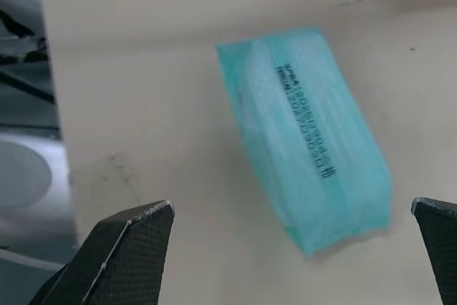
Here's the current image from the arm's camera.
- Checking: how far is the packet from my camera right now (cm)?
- 13.2 centimeters
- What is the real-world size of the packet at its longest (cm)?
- 8.8 centimeters
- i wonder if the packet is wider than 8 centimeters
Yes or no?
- no
